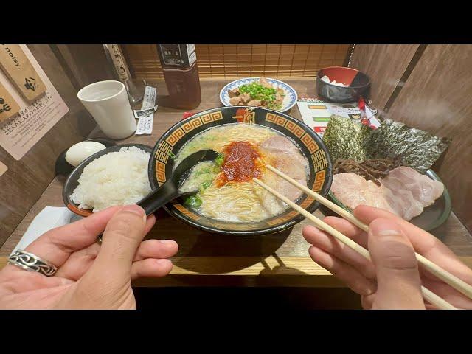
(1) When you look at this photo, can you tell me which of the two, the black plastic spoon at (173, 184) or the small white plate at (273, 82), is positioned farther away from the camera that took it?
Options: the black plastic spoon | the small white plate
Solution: the small white plate
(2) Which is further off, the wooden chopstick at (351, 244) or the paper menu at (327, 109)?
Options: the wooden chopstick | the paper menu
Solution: the paper menu
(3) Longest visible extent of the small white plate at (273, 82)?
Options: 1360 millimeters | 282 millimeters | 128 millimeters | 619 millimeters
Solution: 128 millimeters
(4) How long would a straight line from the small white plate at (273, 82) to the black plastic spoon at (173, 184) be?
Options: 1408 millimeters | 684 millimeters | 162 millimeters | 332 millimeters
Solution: 332 millimeters
